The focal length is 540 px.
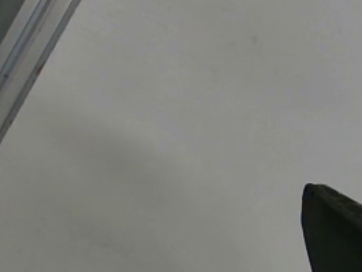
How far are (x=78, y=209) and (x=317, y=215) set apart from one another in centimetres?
19.3

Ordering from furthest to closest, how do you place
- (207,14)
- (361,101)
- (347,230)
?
(207,14)
(361,101)
(347,230)

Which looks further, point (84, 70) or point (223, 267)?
point (84, 70)

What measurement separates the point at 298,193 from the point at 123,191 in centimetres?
9.5

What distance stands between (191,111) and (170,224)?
63 mm

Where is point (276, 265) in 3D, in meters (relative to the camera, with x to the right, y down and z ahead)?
(0.049, 0.067, 0.277)

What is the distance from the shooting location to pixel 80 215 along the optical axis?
30.4cm

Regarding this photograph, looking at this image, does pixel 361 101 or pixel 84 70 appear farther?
pixel 84 70

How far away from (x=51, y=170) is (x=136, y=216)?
5.8 cm

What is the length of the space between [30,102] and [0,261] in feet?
0.314

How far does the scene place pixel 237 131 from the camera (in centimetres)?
28.9

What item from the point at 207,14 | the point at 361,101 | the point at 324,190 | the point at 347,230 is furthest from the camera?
the point at 207,14

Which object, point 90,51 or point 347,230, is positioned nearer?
point 347,230

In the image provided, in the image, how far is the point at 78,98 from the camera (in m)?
0.311

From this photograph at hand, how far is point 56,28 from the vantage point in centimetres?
32.0

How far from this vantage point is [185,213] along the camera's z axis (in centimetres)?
29.0

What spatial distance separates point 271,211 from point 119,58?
12.1 cm

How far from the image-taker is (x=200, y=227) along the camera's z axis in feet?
0.944

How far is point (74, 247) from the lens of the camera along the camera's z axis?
0.302 meters

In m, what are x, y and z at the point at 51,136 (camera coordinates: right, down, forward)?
(-0.077, 0.000, 0.312)

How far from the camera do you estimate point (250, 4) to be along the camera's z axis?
294 millimetres

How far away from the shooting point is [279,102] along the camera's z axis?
28.5 cm

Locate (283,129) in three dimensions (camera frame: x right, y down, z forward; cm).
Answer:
(5.4, -0.4, 28.3)
